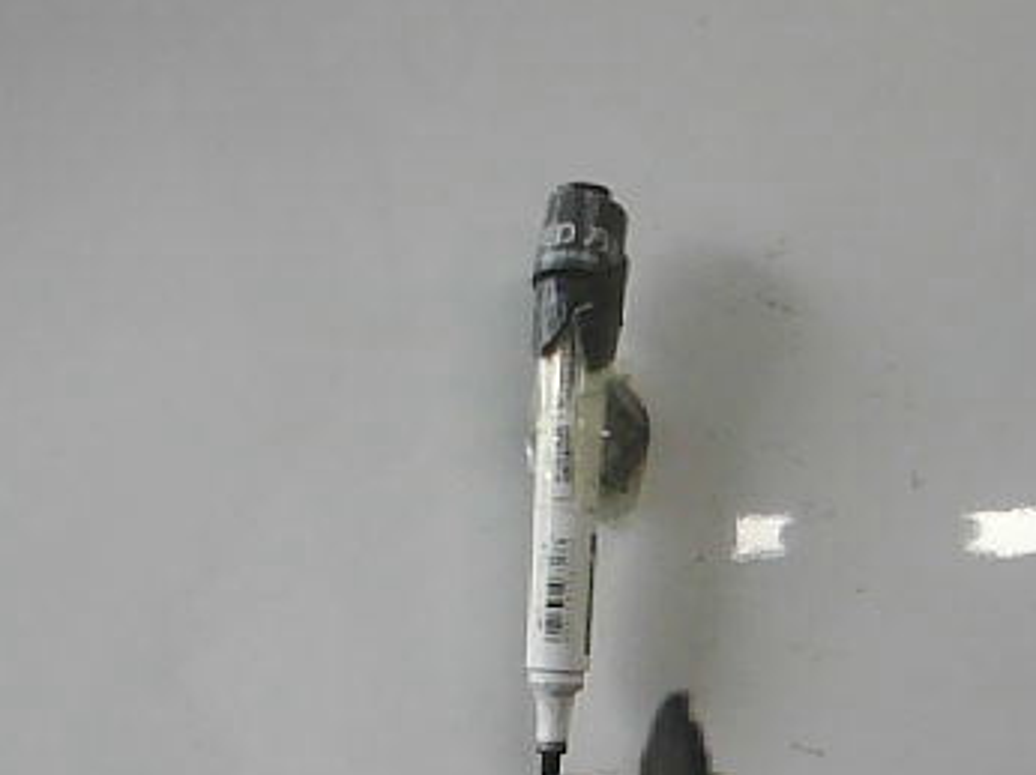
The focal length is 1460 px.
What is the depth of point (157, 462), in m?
0.360
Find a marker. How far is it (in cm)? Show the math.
Pixel: (585, 237)
Edge pixels: (536, 724), (589, 182)
Size in the image = √((589 - 536)² + (724 - 182)²) = 545 px
Actual size ≈ 12.3 cm
Depth = focal length × actual size / size in the image = 1460 × 12.3 / 545 = 33.0 cm
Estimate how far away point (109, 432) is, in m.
0.360
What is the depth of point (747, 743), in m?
0.352
